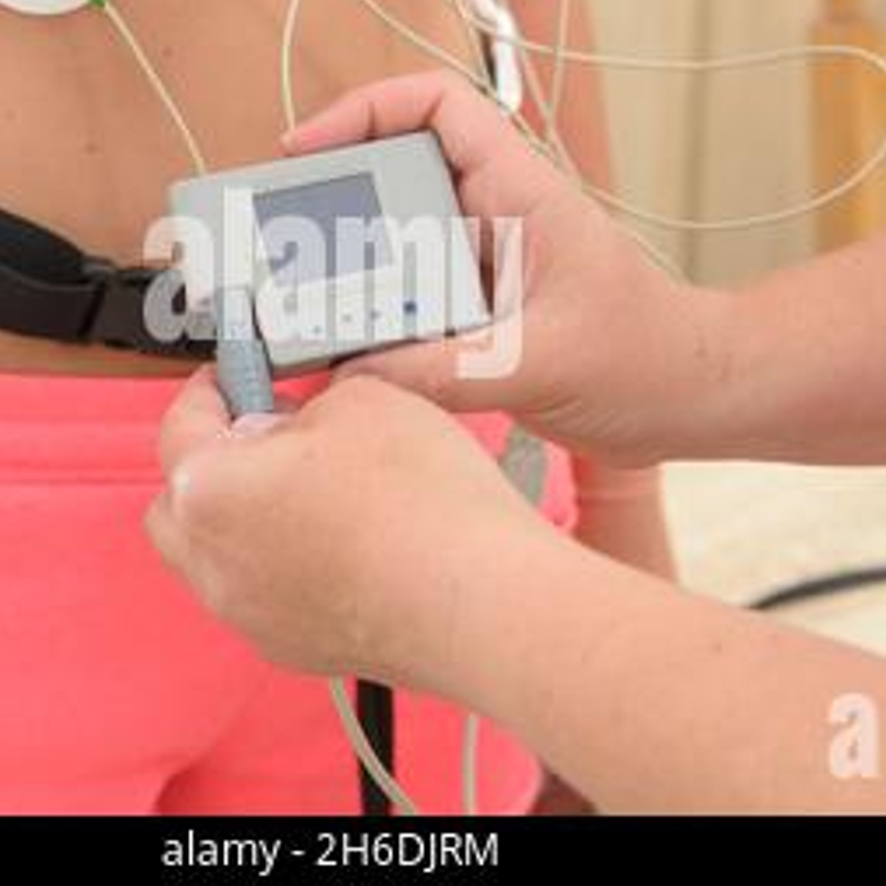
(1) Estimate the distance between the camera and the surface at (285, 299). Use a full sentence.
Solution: From where the picture was taken, the surface at (285, 299) is about 101.5 cm away.
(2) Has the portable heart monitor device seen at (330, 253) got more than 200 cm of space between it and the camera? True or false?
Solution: false
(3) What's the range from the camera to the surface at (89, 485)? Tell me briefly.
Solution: The camera depth at the surface at (89, 485) is 113.2 cm.
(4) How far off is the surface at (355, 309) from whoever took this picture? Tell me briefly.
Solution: The surface at (355, 309) sits 102.4 cm from the camera.
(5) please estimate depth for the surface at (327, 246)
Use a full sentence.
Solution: The camera sees the surface at (327, 246) at a depth of 102.6 cm.
